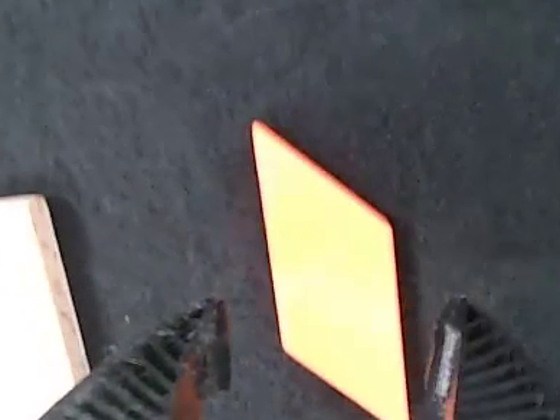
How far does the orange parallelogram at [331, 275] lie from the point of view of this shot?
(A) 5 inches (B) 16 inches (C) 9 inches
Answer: (A)
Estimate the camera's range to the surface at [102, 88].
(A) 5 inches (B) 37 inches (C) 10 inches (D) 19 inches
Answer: (A)
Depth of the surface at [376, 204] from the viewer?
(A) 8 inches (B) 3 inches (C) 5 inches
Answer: (C)
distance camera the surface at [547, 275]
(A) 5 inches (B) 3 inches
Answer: (A)
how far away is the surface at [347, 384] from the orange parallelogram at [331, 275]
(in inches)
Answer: 1 inch
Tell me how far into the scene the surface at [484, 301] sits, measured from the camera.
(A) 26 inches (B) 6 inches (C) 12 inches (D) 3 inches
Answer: (B)
